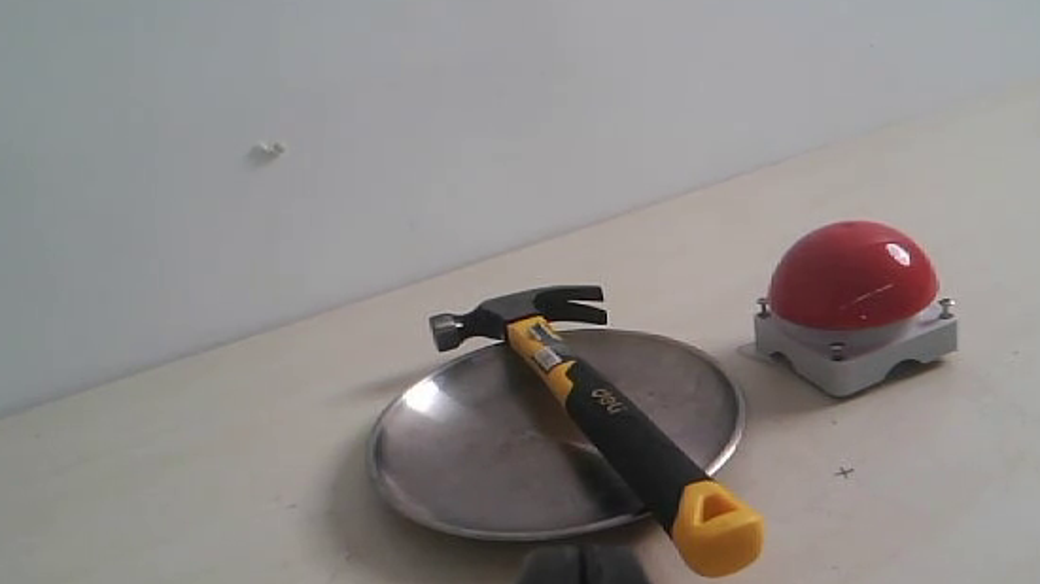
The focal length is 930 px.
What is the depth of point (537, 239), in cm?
78.2
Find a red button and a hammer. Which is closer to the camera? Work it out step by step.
Red button: pixel (849, 276), depth ≈ 50.7 cm
Hammer: pixel (710, 524), depth ≈ 36.1 cm
Depths: 36.1 < 50.7
Closer: hammer
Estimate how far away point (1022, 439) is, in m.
0.46
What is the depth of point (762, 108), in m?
0.84
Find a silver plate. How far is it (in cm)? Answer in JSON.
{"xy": [475, 452], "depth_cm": 51.1}
